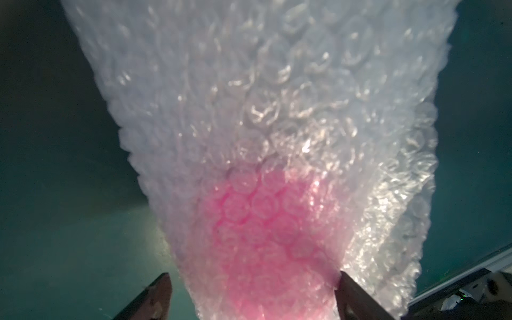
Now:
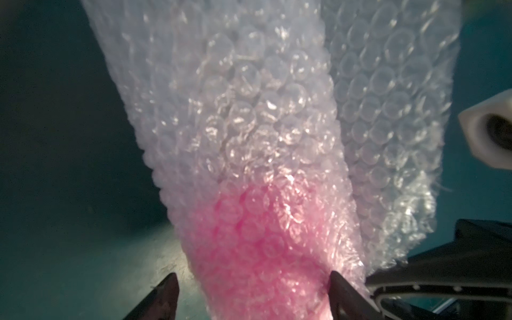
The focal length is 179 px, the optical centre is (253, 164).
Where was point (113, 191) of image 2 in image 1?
[65, 168]
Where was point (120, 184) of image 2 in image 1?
[72, 160]
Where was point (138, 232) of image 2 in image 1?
[100, 210]
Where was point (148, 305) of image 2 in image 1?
on the gripper
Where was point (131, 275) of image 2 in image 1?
[99, 250]
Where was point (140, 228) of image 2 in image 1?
[101, 206]
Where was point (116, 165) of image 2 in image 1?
[64, 141]
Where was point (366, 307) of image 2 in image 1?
on the gripper
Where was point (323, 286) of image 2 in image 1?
moved
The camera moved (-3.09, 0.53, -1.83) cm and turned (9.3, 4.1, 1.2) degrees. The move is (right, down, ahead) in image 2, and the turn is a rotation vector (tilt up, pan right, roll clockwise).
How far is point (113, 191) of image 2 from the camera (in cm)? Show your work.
Same point in image 1: (65, 168)
Lens distortion: small
With the camera's turn undone = (65, 168) rotated by (-9.3, -4.1, -1.2) degrees = (32, 204)
Shift in x = 32 - 113 = -81 px
Pixels from centre = 32 - 253 = -221 px
Depth = (focal length * move right - pixels from centre * move ahead) / shift = (179 * (-3.09) - (-221) * (-1.83)) / (-81) = (-553.11 - 404.43) / (-81) = -957.54 / (-81) = 11.8 cm
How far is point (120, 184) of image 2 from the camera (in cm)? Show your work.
Same point in image 1: (72, 160)
Lens distortion: small
With the camera's turn undone = (72, 160) rotated by (-9.3, -4.1, -1.2) degrees = (42, 194)
Shift in x = 42 - 120 = -78 px
Pixels from centre = 42 - 253 = -211 px
Depth = (focal length * move right - pixels from centre * move ahead) / shift = (179 * (-3.09) - (-211) * (-1.83)) / (-78) = (-553.11 - 386.13) / (-78) = -939.24 / (-78) = 12.0 cm
